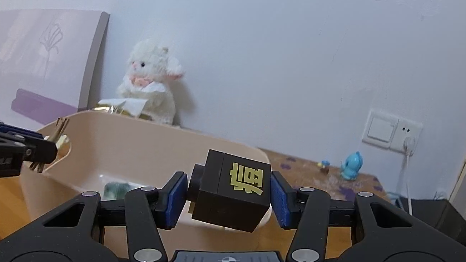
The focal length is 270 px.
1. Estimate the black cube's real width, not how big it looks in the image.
1.4 inches
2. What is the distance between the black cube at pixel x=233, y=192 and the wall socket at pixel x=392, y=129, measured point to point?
25.4 inches
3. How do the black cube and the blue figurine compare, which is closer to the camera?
The black cube
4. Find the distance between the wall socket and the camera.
23.8 inches
